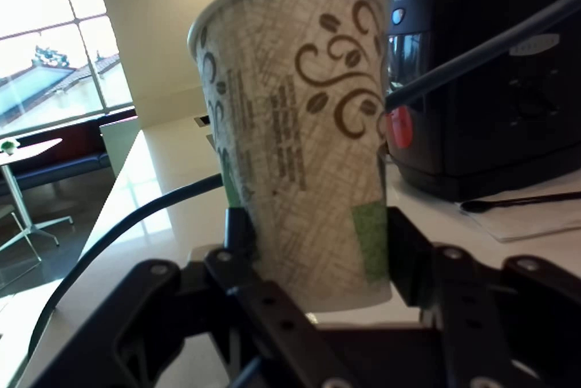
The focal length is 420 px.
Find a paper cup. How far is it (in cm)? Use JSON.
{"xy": [288, 39], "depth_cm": 13.6}
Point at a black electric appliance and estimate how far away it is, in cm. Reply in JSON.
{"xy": [494, 133], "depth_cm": 34.0}
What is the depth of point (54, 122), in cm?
414.1
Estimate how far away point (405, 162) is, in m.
0.407
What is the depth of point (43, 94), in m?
4.055
